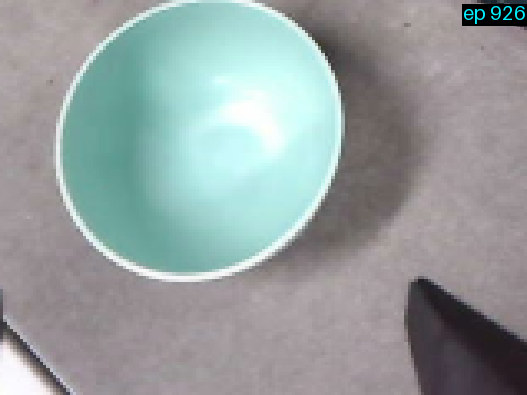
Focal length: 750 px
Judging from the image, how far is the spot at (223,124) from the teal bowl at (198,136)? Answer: Approximately 1.3 cm.
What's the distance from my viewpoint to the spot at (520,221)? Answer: Approximately 31.9 cm.
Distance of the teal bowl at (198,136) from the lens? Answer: Approximately 34.9 cm.
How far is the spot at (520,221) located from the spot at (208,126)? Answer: Approximately 13.9 cm.
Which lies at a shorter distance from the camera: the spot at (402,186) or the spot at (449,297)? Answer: The spot at (449,297).
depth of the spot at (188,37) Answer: Approximately 32.6 cm.
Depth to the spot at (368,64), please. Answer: Approximately 34.9 cm.
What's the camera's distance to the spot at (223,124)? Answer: Approximately 34.8 cm.
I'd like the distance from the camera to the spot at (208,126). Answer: Approximately 34.8 cm.
